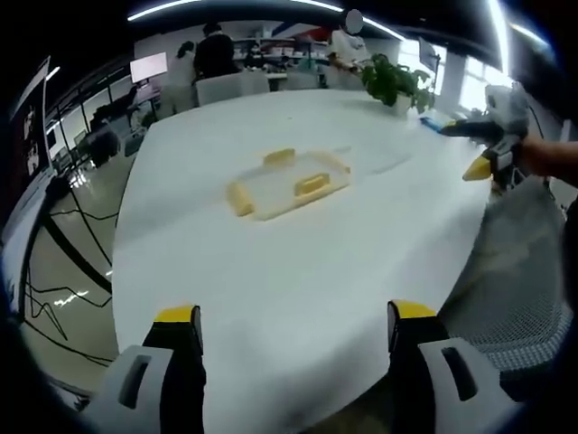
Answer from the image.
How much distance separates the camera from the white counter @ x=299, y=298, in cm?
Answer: 17.6cm
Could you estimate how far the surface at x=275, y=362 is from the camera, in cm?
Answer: 13.1cm
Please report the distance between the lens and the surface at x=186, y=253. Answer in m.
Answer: 0.207m
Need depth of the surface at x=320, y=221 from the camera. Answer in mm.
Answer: 248mm
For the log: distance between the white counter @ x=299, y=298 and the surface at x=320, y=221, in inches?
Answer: 4.2in
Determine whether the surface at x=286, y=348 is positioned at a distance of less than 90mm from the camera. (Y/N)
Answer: N
